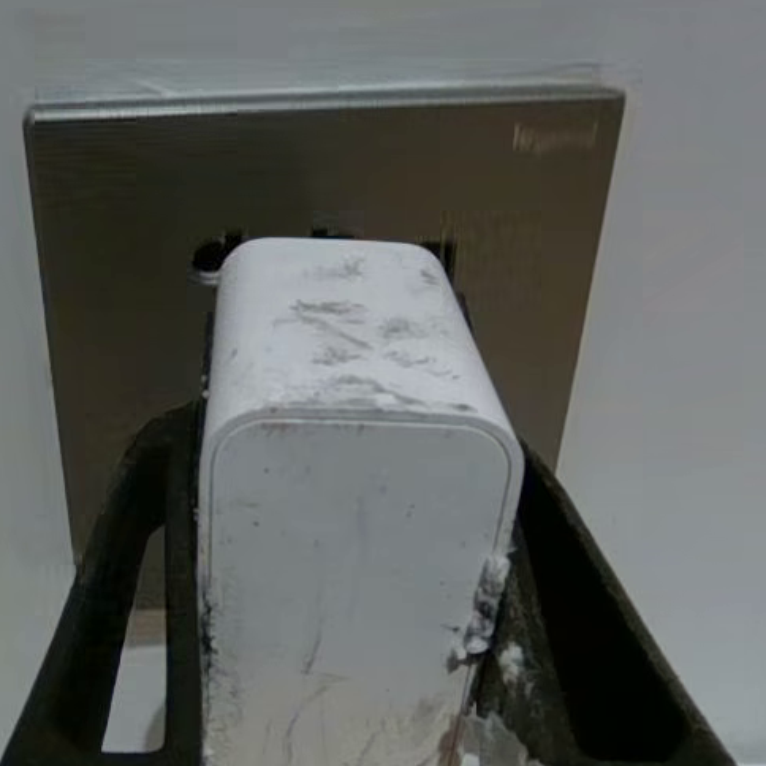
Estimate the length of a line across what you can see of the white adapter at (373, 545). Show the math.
True span: about 3.1 cm
Edges: (197, 535), (508, 554)
Span in the image = sqrt((508 - 197)^2 + (554 - 535)^2) = 312 px
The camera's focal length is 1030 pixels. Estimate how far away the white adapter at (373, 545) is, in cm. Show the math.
Distance from the camera = focal length * true span / span in the image = 1030 * 3.1 / 312 = 10.2 cm
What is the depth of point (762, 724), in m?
0.241
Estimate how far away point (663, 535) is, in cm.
20.8
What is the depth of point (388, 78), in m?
0.156
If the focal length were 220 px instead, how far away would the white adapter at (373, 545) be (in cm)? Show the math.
Distance from the camera = focal length * true span / span in the image = 220 * 3.1 / 312 = 2.2 cm
